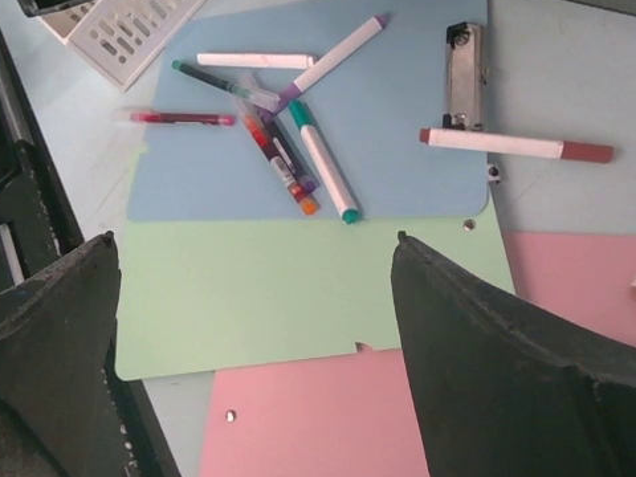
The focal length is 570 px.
### Shifting the gripper to the camera's right: is that moving closer to the metal clip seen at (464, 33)?
yes

### To put the metal clip at the image centre by sliding the object itself, should it move right or left?
left

